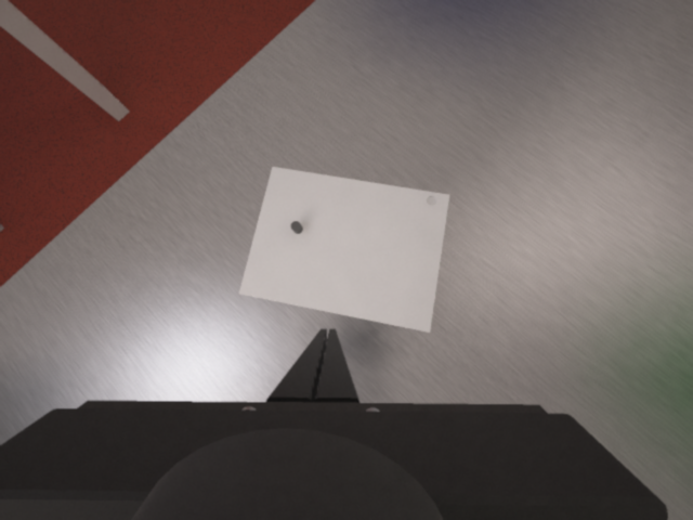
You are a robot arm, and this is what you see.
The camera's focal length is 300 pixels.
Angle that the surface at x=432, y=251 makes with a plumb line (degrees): 90°
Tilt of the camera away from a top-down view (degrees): 12°
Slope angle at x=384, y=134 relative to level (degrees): 0°
